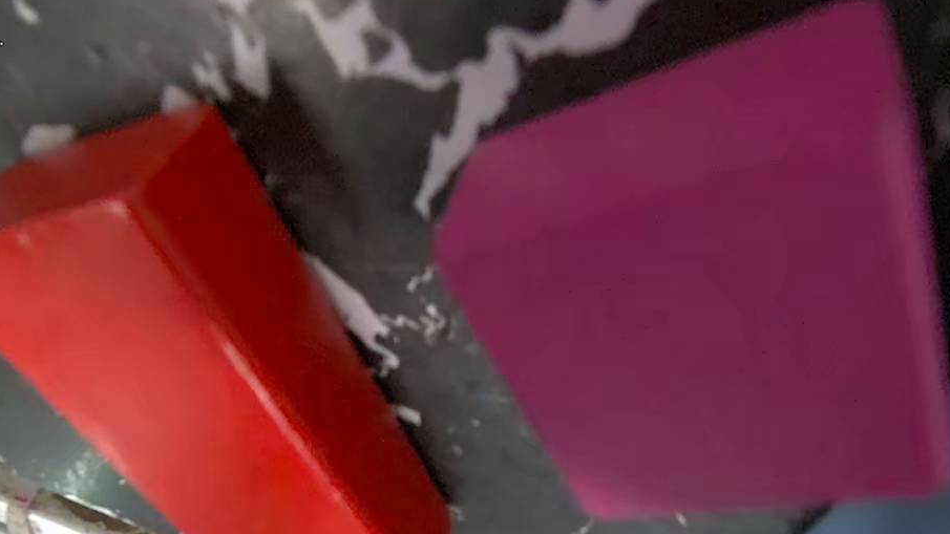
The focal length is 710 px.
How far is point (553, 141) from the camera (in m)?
0.053
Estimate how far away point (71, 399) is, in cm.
7.4
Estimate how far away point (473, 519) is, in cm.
10.0
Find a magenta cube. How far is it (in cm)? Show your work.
Position in the image: (687, 256)
Endpoints: (459, 299), (931, 241)
Size in the image = sqrt((931 - 459)^2 + (299 - 241)^2) = 476 px
True size: about 2.9 cm
Depth = focal length * true size / size in the image = 710 * 2.9 / 476 = 4.3 cm
